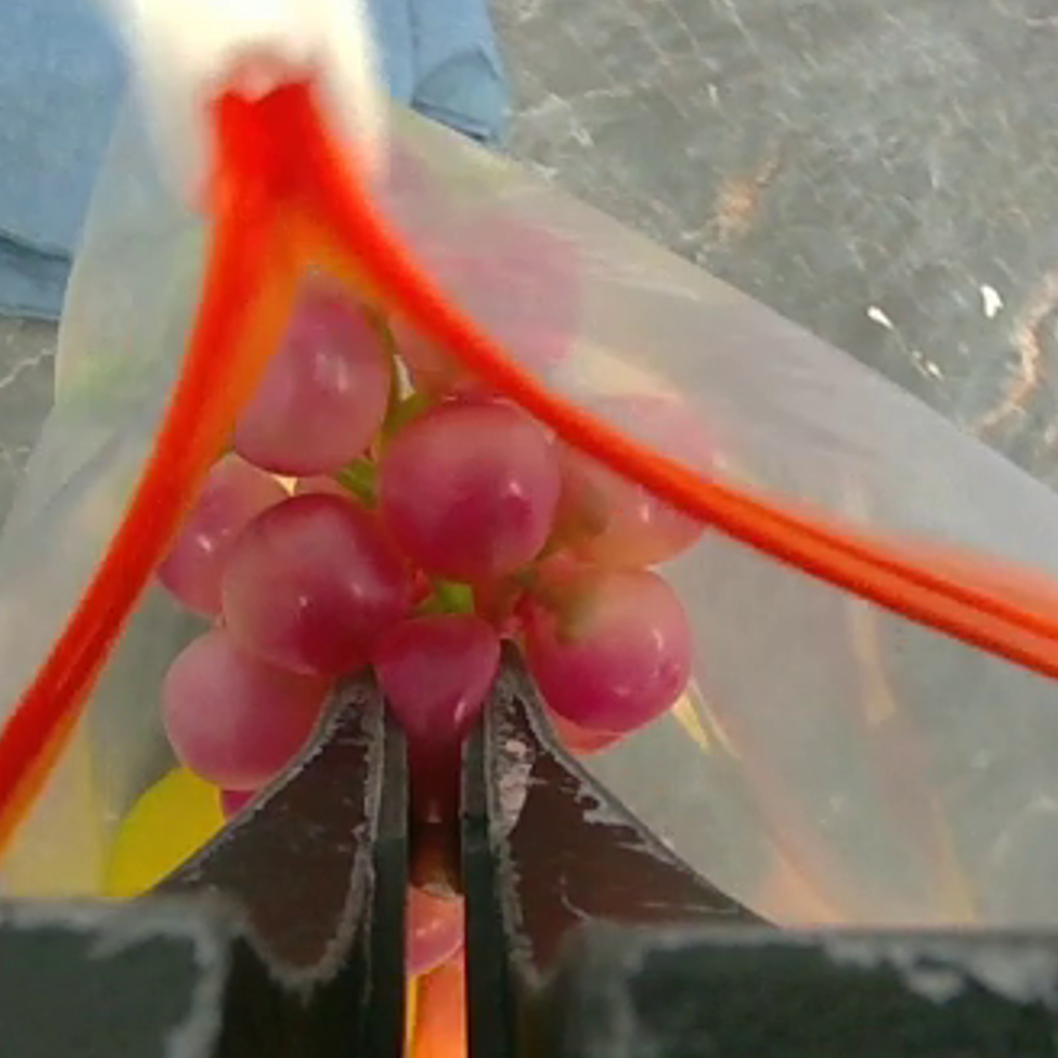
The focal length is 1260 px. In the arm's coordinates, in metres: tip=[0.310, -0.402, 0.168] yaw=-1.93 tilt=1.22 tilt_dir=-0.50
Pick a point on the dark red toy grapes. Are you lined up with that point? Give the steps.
Dark red toy grapes: at (382, 527)
Where the gripper would land if it went straight down: (441, 669)
Gap right in the picture ≈ -0.015 m
Gap up in the picture ≈ 0.008 m
Picture right, in the arm's axes = (cos(yaw), sin(yaw)) = (cos(-1.93), sin(-1.93)) = (-0.352, -0.936)
Picture up, in the arm's axes = (-sin(yaw), cos(yaw)) = (0.936, -0.352)
Move = gap right × picture right + gap up × picture up = -0.015 × (-0.352, -0.936) + 0.008 × (0.936, -0.352) = (0.013, 0.011) m
Goal = tip + move = (0.310, -0.402) + (0.013, 0.011) = (0.323, -0.391) m
Length of the move = √(0.013² + 0.011²) = 0.017 m
Lined up (within 0.02 m)? 0.017 < 0.02, so yes
